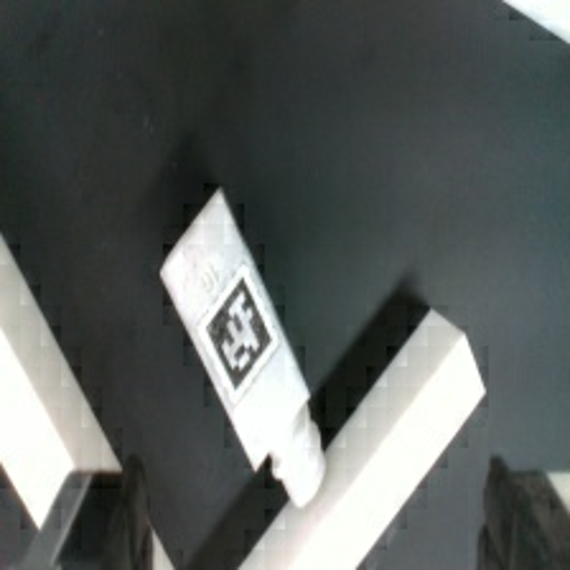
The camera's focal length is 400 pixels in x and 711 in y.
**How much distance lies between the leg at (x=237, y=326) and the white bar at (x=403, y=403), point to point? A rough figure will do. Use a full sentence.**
The actual distance between the leg at (x=237, y=326) and the white bar at (x=403, y=403) is close to 8 centimeters.

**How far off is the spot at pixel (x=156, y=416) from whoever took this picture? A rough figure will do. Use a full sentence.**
Relative to the camera, the spot at pixel (x=156, y=416) sits at a depth of 19 centimeters.

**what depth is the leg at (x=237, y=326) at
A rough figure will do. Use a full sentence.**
Seen from the camera, the leg at (x=237, y=326) lies at a depth of 17 centimeters.

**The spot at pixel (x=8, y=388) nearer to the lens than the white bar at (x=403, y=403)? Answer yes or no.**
Yes.

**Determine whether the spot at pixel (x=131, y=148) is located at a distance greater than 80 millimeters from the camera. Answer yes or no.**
Yes.

